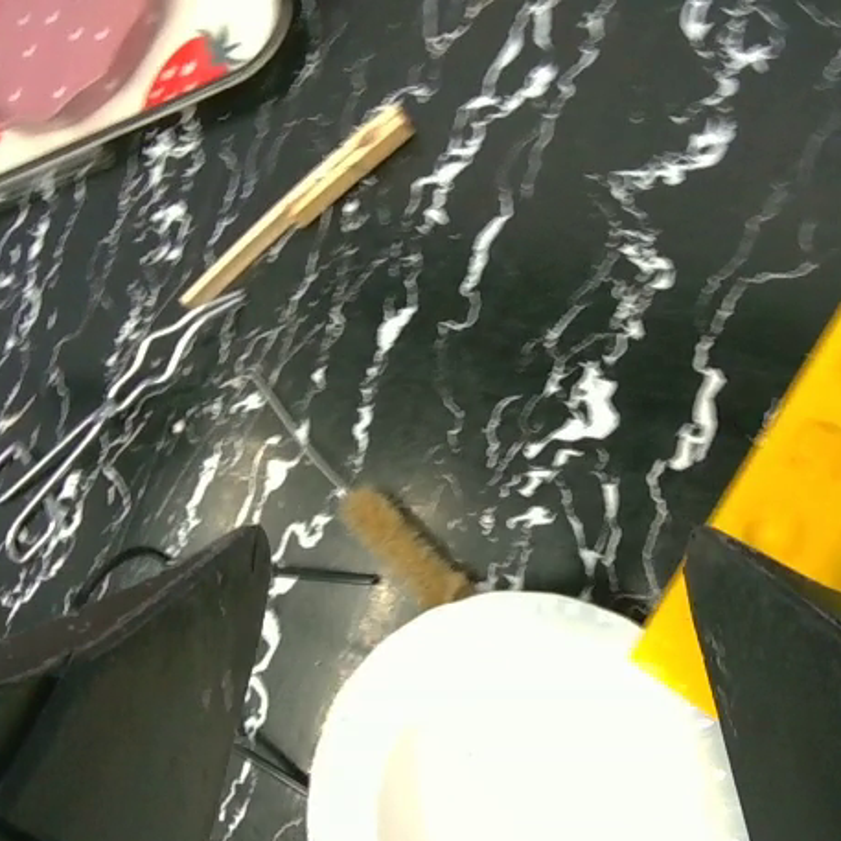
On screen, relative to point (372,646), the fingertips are higher.
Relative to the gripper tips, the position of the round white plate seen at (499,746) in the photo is lower.
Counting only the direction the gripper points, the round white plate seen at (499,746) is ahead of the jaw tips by 0.032 m.
